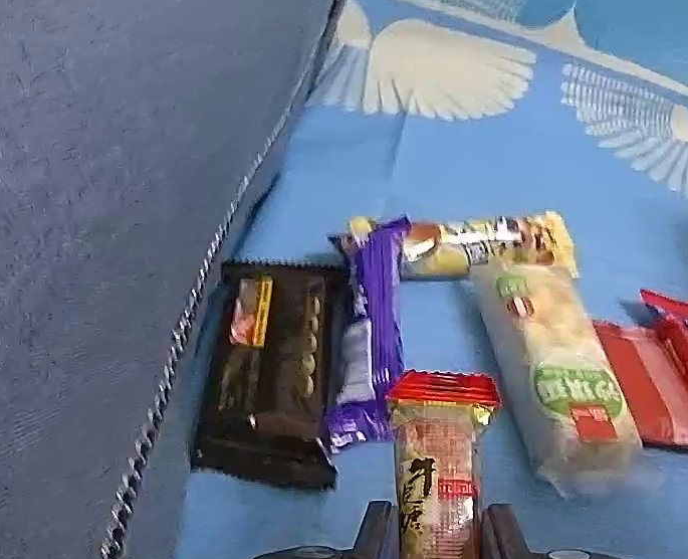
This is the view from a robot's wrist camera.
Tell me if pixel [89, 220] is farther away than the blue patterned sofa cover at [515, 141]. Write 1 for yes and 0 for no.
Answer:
0
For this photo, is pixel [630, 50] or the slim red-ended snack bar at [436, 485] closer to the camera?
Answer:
The slim red-ended snack bar at [436, 485]
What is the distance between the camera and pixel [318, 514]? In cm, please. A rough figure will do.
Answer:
25 cm
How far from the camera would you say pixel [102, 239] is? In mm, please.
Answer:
163 mm
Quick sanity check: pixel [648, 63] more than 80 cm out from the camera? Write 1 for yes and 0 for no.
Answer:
0
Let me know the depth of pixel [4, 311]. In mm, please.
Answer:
125 mm
